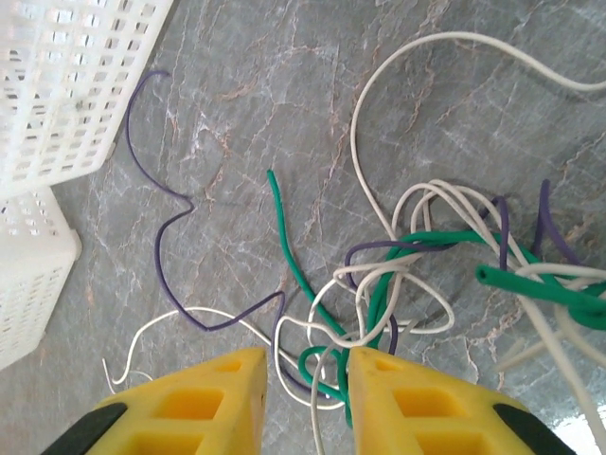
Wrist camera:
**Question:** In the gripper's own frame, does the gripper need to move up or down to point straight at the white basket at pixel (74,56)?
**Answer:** Up.

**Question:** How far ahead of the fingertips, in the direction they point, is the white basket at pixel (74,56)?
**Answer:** About 123 millimeters.

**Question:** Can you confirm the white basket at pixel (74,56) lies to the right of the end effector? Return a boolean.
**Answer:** False

